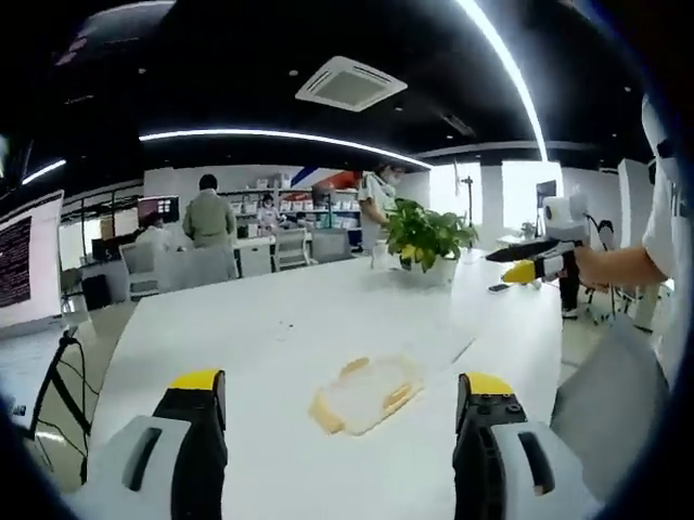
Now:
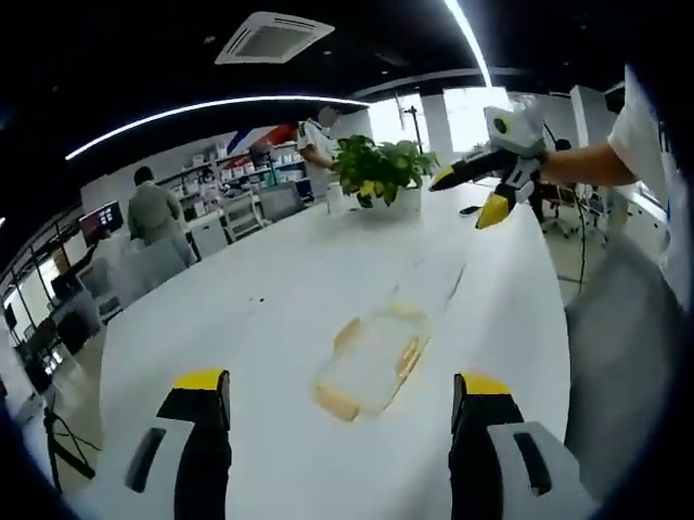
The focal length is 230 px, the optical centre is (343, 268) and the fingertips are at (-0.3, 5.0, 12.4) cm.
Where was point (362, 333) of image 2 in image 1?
[366, 370]
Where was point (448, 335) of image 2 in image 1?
[439, 389]
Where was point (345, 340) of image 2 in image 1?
[350, 372]
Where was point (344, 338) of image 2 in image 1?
[350, 370]
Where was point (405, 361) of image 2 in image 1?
[393, 399]
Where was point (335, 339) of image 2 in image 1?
[342, 369]
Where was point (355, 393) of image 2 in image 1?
[344, 414]
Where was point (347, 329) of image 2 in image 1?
[354, 364]
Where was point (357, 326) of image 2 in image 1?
[364, 364]
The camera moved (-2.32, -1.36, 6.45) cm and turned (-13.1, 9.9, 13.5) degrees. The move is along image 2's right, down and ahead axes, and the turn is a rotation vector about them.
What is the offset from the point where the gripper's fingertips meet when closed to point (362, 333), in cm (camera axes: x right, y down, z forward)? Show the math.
Match in image 1: (366, 370)
Lens distortion: too large to triangulate
Depth ≈ 34.7 cm
Right of the camera ≈ 3.0 cm
Down from the camera ≈ 10.1 cm
Offset = (right, down, depth) - fingertips = (3.0, 10.1, 34.7) - (-0.3, 5.0, 12.4) = (3.3, 5.1, 22.3) cm
Between the fingers? no
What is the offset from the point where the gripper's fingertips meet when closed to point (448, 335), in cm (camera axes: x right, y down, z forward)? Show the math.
Match in image 1: (439, 389)
Lens distortion: too large to triangulate
Depth ≈ 30.2 cm
Right of the camera ≈ 15.5 cm
Down from the camera ≈ 9.9 cm
Offset = (right, down, depth) - fingertips = (15.5, 9.9, 30.2) - (-0.3, 5.0, 12.4) = (15.8, 4.9, 17.8) cm
Between the fingers? no
